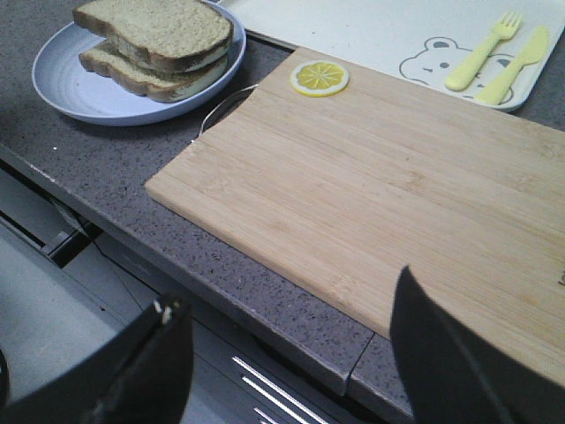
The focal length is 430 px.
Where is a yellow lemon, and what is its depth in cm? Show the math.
Position in the image: (316, 79)
Edges: (290, 78), (348, 78)
Apparent size = 348 − 290 = 58 px
Real size ≈ 5.7 cm
Depth = focal length × real size / apparent size = 430 × 5.7 / 58 = 42.3 cm
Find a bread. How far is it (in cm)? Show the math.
Position in the image: (168, 35)
Edges: (101, 36), (232, 36)
Apparent size = 232 − 101 = 131 px
Real size ≈ 13.3 cm
Depth = focal length × real size / apparent size = 430 × 13.3 / 131 = 43.7 cm
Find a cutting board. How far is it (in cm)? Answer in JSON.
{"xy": [383, 176], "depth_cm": 35.4}
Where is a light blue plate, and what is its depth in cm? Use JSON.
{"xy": [86, 96], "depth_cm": 46.3}
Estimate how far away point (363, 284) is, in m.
0.29
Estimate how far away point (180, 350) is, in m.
0.11
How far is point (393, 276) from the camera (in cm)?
29.7
